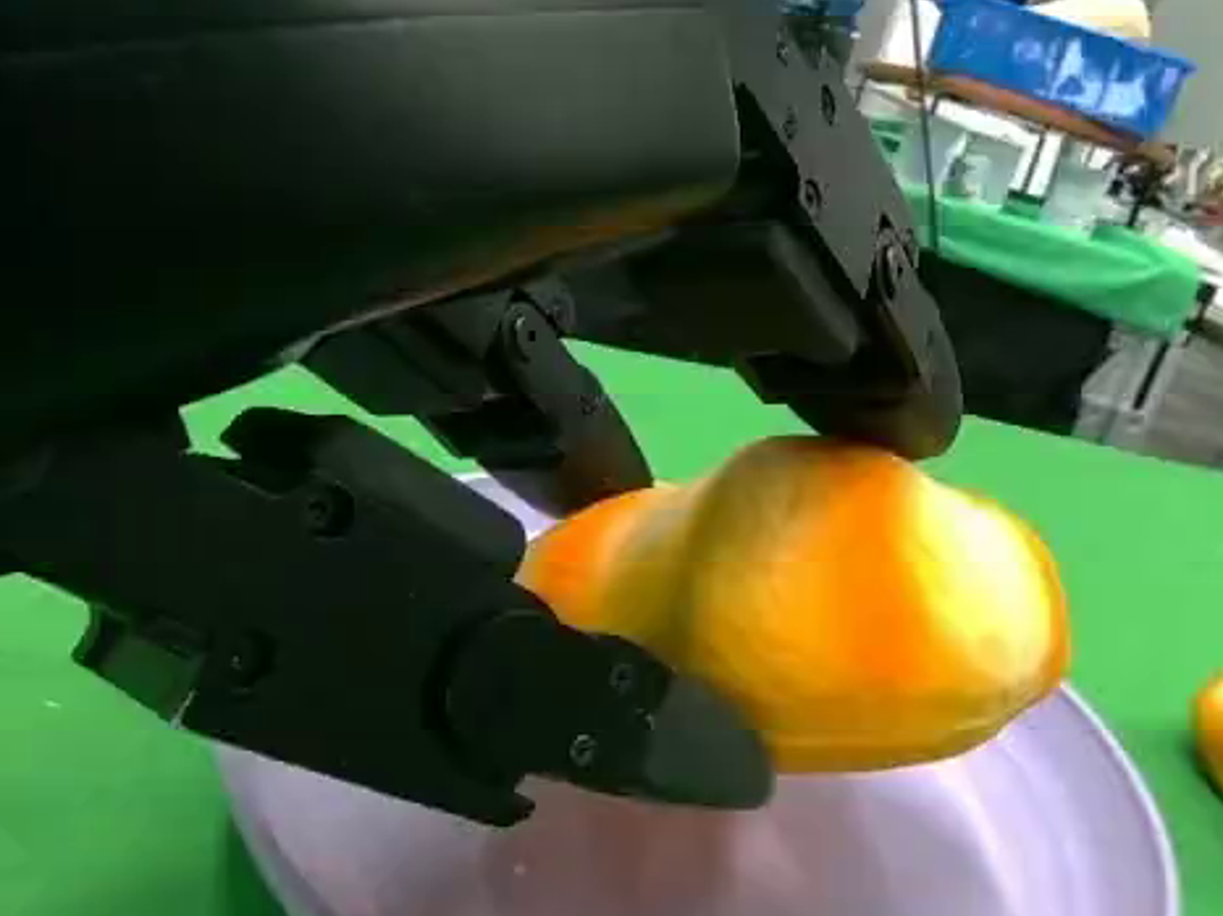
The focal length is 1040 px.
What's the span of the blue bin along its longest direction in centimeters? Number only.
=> 22.4
